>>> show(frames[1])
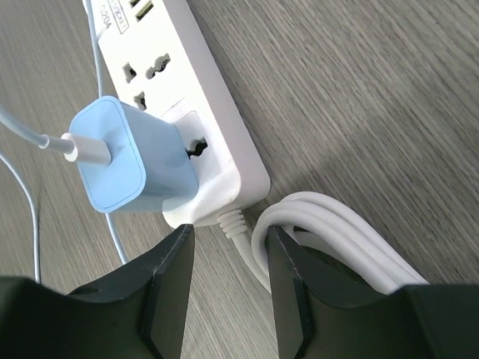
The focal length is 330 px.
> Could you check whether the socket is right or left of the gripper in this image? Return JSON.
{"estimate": "left"}
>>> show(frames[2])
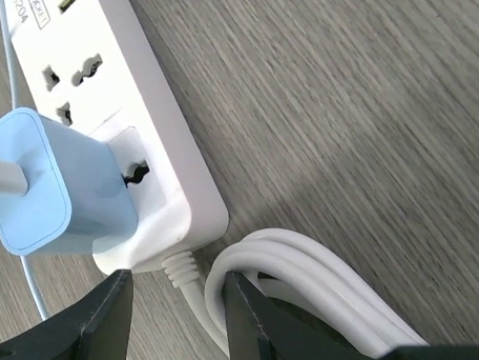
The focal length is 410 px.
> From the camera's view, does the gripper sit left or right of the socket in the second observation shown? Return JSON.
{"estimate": "right"}
